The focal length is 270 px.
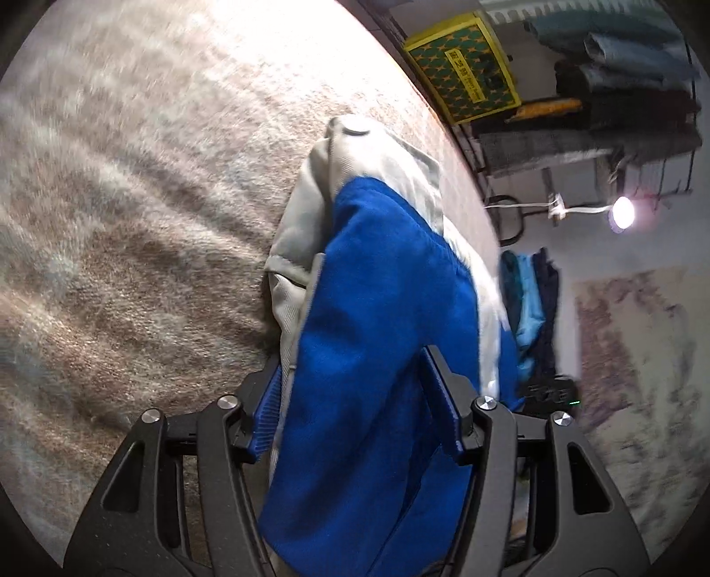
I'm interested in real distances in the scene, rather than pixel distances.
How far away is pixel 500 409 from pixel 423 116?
371 mm

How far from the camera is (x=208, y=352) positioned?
99mm

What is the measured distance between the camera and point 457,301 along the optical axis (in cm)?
14.7

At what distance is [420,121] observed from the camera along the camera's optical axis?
1.007 ft

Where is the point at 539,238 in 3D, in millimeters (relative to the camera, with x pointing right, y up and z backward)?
(1180, 286, -1450)

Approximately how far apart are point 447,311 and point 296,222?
89 millimetres

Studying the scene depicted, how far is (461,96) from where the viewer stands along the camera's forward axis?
2.316ft

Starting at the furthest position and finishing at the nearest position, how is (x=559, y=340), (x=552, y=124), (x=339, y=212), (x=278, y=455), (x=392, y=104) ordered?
1. (x=559, y=340)
2. (x=552, y=124)
3. (x=392, y=104)
4. (x=339, y=212)
5. (x=278, y=455)

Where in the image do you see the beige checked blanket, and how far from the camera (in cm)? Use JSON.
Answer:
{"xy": [133, 222], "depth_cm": 7.8}

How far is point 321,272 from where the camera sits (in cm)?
9.6

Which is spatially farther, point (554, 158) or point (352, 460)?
point (554, 158)

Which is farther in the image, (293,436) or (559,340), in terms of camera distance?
(559,340)

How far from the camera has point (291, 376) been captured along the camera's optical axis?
0.295 feet

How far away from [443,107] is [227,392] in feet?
3.286

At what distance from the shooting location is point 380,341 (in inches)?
4.01

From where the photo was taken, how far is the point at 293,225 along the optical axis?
12.5cm

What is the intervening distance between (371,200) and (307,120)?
0.094 meters

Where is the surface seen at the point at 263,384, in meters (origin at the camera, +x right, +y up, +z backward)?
(-0.033, -0.036, -0.087)
